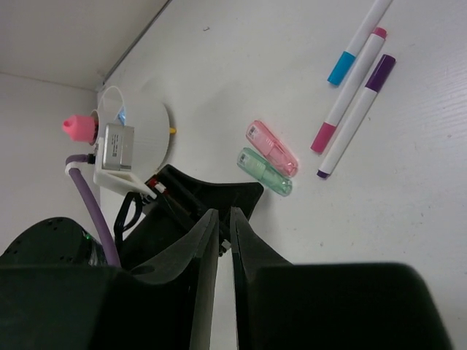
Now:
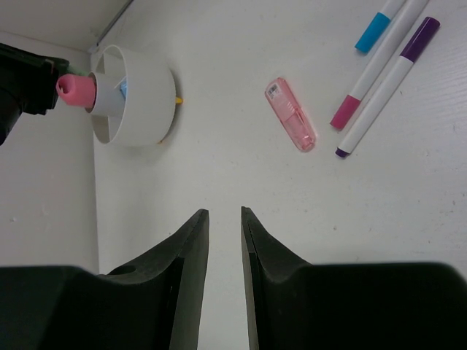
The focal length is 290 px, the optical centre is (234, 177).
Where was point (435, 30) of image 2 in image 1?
[392, 65]
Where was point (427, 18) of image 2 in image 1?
[384, 55]
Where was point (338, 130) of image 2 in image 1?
[319, 153]
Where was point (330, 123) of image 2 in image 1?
[311, 148]
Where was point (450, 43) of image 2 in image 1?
[405, 75]
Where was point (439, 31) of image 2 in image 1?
[396, 66]
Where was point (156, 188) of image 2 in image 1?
hidden
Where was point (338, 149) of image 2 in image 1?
[319, 171]
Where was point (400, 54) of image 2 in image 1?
[365, 85]
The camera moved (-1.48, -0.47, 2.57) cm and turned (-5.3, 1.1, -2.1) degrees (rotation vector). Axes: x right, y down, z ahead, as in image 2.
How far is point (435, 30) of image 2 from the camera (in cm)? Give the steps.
Same point in image 1: (392, 65)
Lens distortion: small
Without the rotation = (392, 65) rotated by (5.3, -1.1, 2.1) degrees = (396, 40)
Parallax in x = 396 − 435 = -39 px
Pixels from centre = 396 − 234 = 162 px
Depth = (focal length × move right − pixels from centre × move ahead) / parallax = (290 × (-1.48) − 162 × 2.57) / (-39) = (-429.2 − 416.34) / (-39) = -845.54 / (-39) = 21.7 cm
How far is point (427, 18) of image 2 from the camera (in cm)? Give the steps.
Same point in image 1: (384, 55)
Lens distortion: small
Without the rotation = (384, 55) rotated by (5.3, -1.1, 2.1) degrees = (388, 29)
Parallax in x = 388 − 427 = -39 px
Pixels from centre = 388 − 234 = 154 px
Depth = (focal length × move right − pixels from centre × move ahead) / parallax = (290 × (-1.48) − 154 × 2.57) / (-39) = (-429.2 − 395.78) / (-39) = -824.98 / (-39) = 21.2 cm
